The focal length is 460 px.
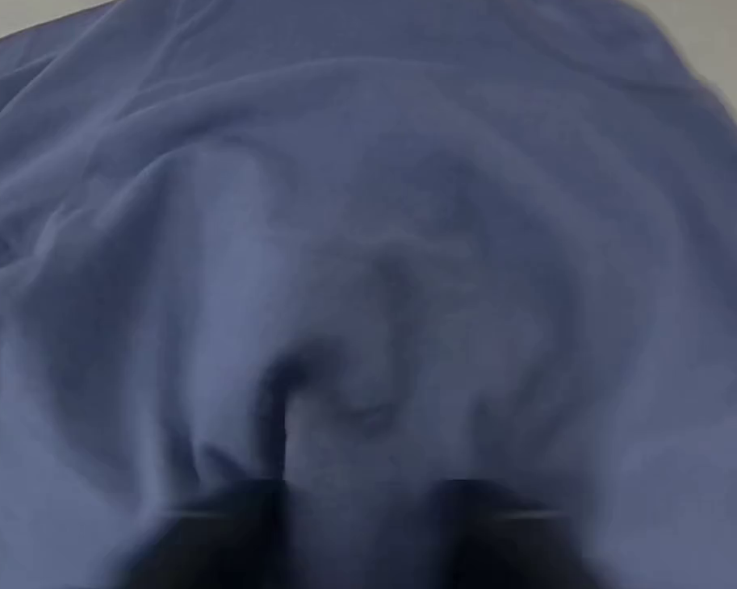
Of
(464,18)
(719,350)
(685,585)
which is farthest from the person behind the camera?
(464,18)

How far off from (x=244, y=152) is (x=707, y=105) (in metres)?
0.25

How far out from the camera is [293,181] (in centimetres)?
16.3

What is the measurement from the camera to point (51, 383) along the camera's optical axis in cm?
15.2

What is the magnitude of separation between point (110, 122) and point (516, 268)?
18.8 centimetres

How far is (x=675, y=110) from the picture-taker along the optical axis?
0.20 m

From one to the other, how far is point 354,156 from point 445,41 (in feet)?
0.28

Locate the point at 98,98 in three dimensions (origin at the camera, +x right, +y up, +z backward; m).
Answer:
(-0.134, 0.097, -0.189)

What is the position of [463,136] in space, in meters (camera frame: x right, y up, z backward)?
(0.039, 0.064, -0.175)

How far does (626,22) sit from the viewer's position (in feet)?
0.71

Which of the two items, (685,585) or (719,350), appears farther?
(719,350)

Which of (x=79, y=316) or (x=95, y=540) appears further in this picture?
(x=79, y=316)

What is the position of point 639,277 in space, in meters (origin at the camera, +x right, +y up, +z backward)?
(0.112, 0.007, -0.169)

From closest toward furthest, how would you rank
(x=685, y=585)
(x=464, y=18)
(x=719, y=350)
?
(x=685, y=585) → (x=719, y=350) → (x=464, y=18)

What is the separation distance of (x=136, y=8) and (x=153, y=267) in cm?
16.0

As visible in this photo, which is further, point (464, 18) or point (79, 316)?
point (464, 18)

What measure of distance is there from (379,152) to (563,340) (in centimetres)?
10.0

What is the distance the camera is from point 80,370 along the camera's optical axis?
157 mm

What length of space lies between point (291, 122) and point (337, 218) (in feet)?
0.17

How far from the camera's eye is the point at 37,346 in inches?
6.05

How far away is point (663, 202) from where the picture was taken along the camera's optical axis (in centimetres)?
17.8

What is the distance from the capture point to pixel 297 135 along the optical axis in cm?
17.4

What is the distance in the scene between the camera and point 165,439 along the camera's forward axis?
0.15 metres
